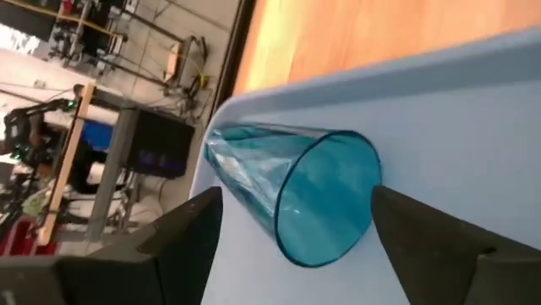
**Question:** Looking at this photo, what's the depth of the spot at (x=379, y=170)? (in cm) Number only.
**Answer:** 20.0

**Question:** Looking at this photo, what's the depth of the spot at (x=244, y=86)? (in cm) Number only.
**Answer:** 37.2

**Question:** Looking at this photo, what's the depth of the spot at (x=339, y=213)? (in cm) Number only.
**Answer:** 19.7

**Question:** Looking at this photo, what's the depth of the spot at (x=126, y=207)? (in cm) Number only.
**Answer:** 281.6

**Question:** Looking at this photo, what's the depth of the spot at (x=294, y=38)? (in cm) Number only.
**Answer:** 31.7

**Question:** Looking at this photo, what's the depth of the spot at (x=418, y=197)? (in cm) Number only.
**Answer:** 17.9

